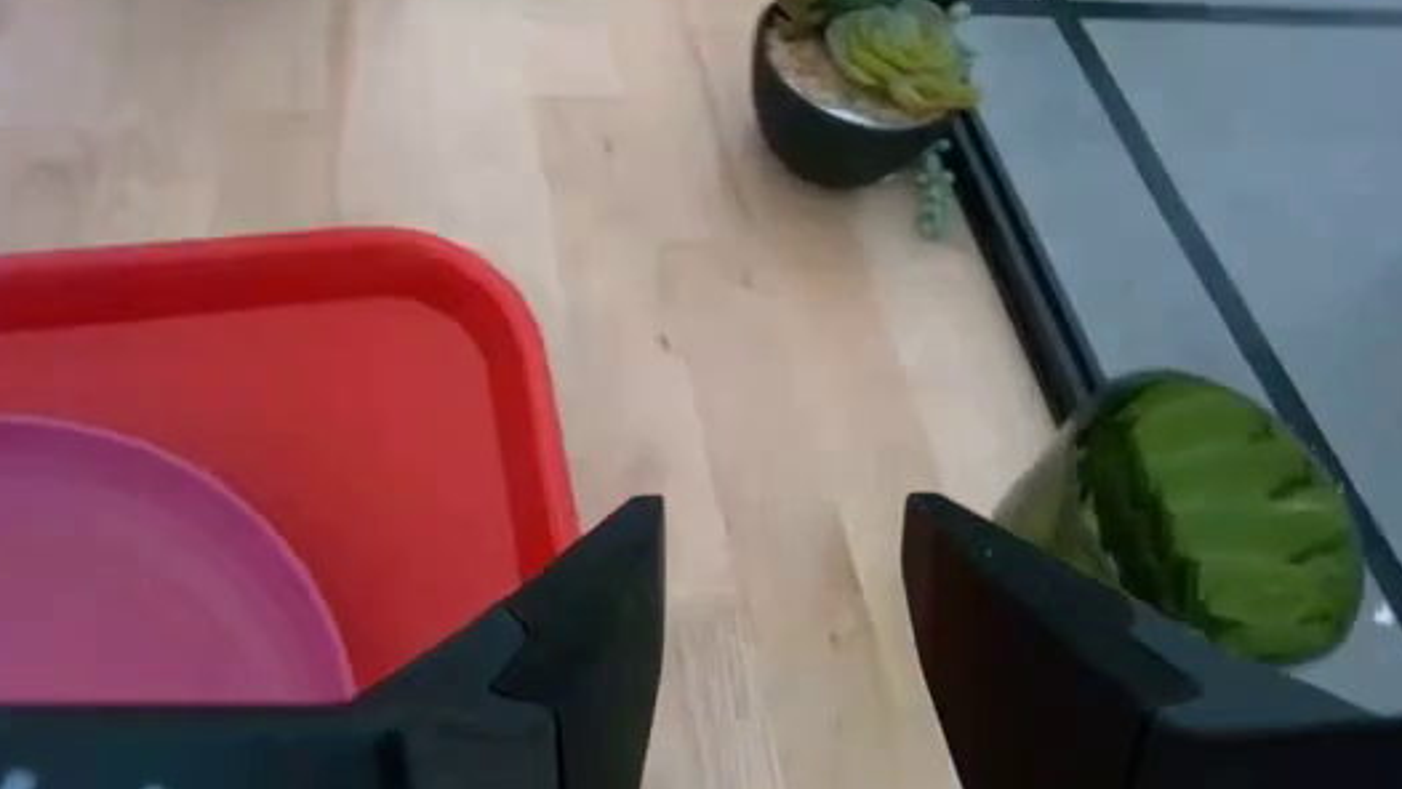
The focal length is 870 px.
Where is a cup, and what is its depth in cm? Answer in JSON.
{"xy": [1208, 515], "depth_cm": 26.8}
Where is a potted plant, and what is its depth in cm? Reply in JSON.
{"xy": [867, 43], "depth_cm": 37.3}
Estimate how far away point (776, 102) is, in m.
0.393
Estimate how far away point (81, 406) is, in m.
0.310
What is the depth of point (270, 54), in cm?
41.3
